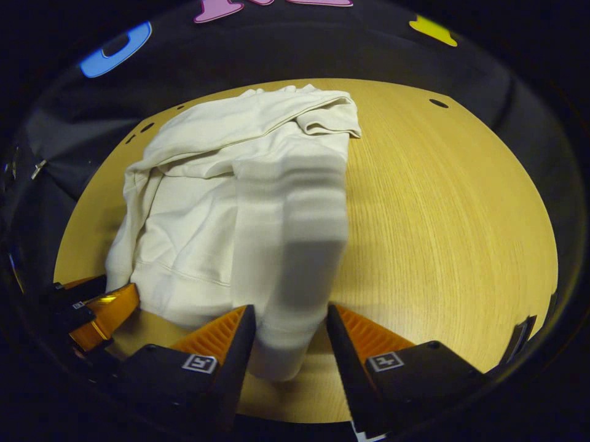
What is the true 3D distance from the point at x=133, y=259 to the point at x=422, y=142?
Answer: 0.449 m
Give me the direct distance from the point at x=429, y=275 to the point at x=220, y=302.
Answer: 0.189 m
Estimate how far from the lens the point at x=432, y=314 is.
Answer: 0.125 m
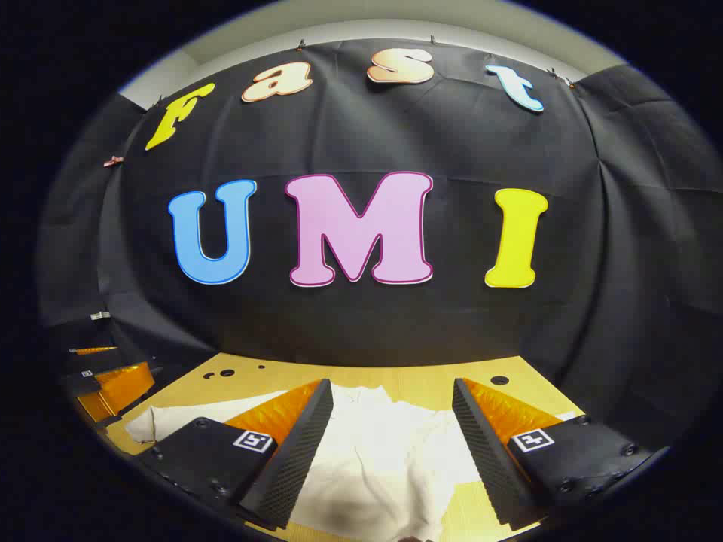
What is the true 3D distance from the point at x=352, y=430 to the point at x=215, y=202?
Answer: 0.726 m
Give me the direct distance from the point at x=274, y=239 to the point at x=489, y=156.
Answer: 0.626 m
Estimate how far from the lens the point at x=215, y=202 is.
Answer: 0.566 m
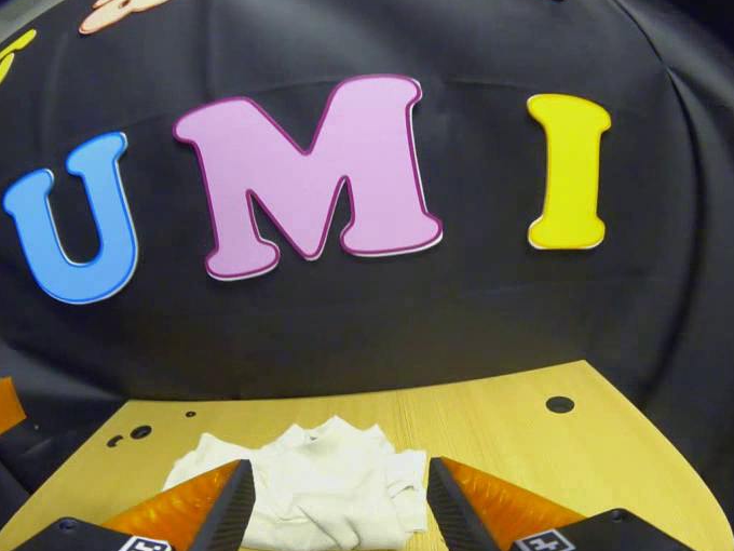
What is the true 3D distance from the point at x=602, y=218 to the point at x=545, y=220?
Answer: 0.139 m
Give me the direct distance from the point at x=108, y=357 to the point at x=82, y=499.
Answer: 0.350 m
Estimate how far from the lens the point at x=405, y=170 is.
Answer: 0.485 m
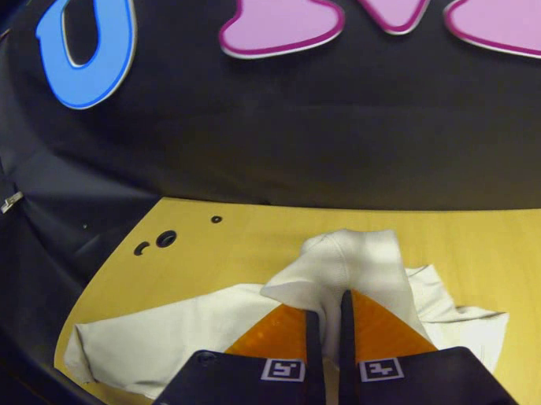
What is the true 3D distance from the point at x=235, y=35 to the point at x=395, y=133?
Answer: 0.223 m
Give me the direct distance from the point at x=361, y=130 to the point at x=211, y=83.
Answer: 0.194 m
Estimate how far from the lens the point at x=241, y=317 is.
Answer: 0.301 m
